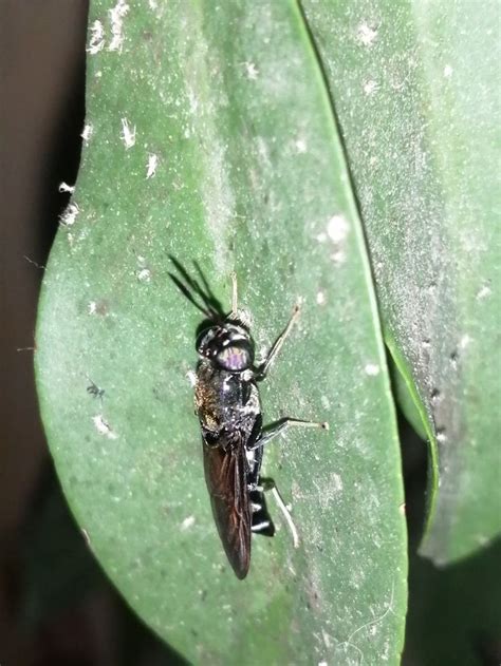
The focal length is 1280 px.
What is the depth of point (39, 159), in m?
0.104
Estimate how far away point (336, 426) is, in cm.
7.0
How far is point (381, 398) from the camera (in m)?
0.066
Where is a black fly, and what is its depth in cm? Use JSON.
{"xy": [236, 422], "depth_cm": 8.4}
